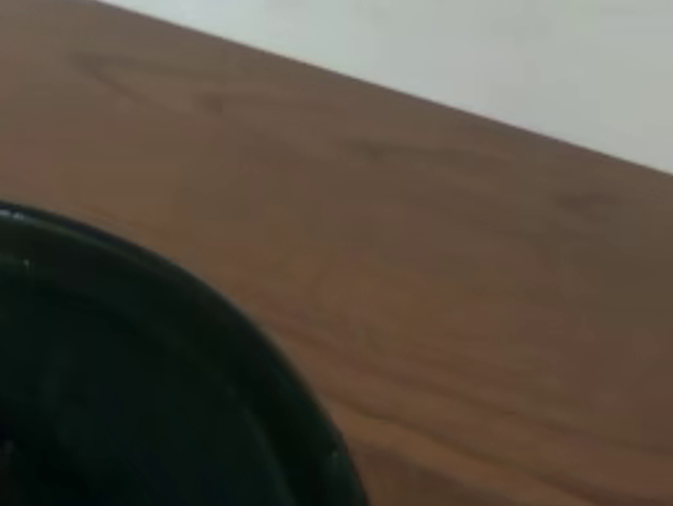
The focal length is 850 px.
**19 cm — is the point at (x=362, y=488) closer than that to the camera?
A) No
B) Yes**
A) No

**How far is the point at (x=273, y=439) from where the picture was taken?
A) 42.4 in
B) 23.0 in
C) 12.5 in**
C) 12.5 in

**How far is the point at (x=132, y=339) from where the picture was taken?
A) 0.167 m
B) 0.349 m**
B) 0.349 m

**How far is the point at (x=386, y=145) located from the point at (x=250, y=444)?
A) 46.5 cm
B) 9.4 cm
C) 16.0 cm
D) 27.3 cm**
D) 27.3 cm

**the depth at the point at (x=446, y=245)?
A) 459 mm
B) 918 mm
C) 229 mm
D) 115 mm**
A) 459 mm

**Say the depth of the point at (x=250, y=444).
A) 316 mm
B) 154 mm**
A) 316 mm

